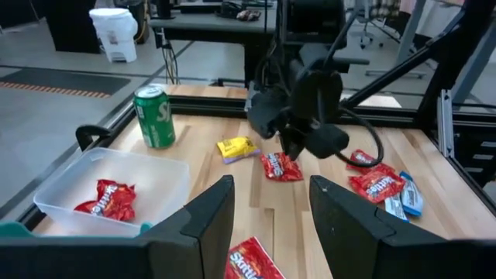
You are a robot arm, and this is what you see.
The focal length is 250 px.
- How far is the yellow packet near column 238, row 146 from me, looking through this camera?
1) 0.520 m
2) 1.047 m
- 1) 0.520 m
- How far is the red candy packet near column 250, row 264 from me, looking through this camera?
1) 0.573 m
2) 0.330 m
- 2) 0.330 m
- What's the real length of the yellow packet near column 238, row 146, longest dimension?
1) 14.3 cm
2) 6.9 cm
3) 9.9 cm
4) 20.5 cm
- 2) 6.9 cm
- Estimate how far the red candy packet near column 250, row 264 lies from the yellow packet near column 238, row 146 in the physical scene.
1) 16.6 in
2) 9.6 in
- 2) 9.6 in
